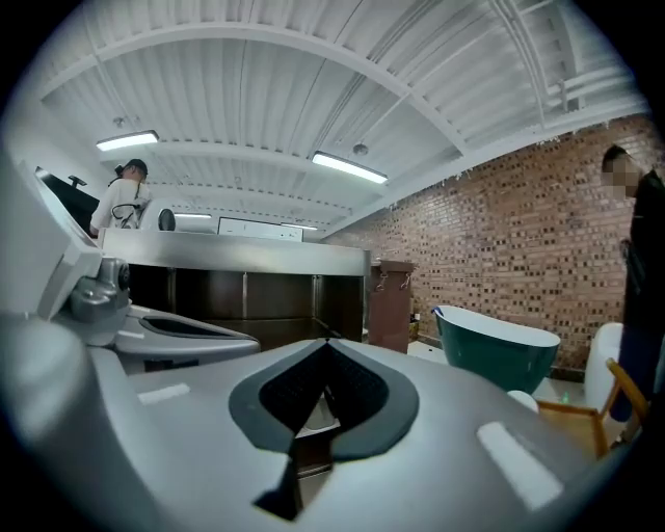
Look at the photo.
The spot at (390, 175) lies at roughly 263.8 centimeters from the camera.
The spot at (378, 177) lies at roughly 211.0 centimeters from the camera.
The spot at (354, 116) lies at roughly 149.1 centimeters from the camera.
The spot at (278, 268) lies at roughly 34.9 centimeters from the camera.
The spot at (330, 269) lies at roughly 40.4 centimeters from the camera.
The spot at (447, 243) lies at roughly 187.4 centimeters from the camera.
